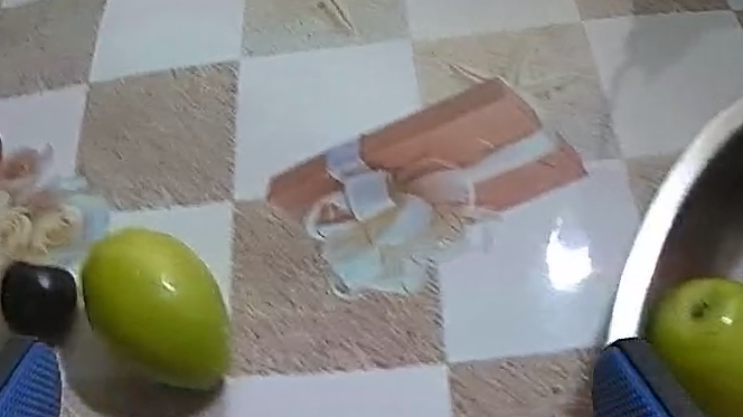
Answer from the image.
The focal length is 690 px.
(1) Figure out the length of the green fruit located at <153, 301>.
[1] 3.7 cm
[2] 1.8 cm
[3] 2.6 cm
[4] 5.4 cm
Solution: 4
(2) Edge to edge, how wide is the green fruit located at <153, 301>?
[1] 2.3 cm
[2] 3.6 cm
Solution: 2
(3) What distance separates the green apple located at <713, 331> from the camera?
[1] 6.6 cm
[2] 14.3 cm
Solution: 2
